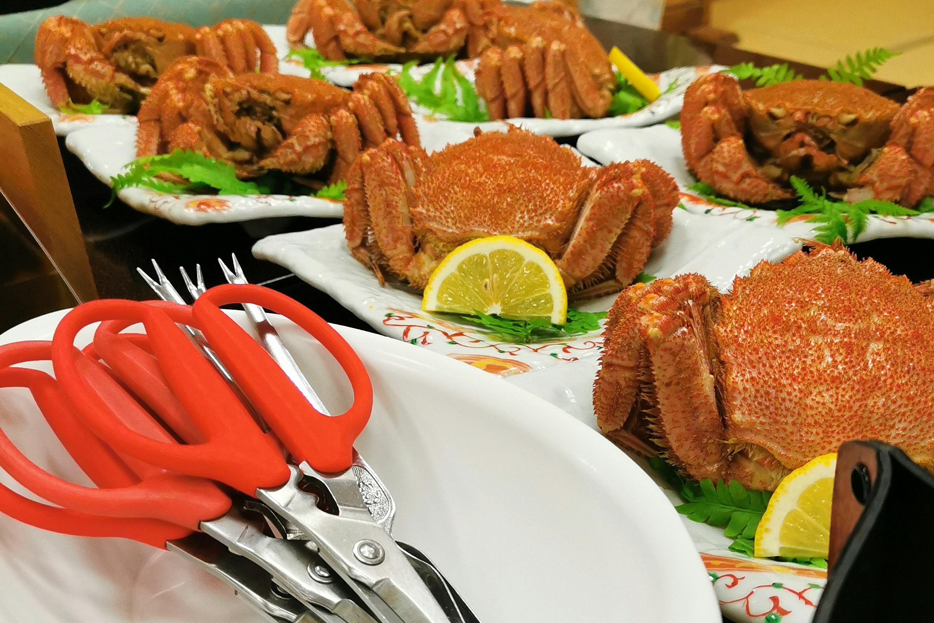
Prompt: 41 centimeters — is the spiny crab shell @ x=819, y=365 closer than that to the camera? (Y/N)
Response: N

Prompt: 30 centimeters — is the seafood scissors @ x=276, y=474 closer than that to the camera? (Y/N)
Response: N

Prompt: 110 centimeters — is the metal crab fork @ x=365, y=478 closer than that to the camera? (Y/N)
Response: Y

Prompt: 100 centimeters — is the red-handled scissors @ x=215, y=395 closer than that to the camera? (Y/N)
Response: Y

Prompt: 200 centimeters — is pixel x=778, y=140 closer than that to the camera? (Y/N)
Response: Y

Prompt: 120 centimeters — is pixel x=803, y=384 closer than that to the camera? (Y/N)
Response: Y

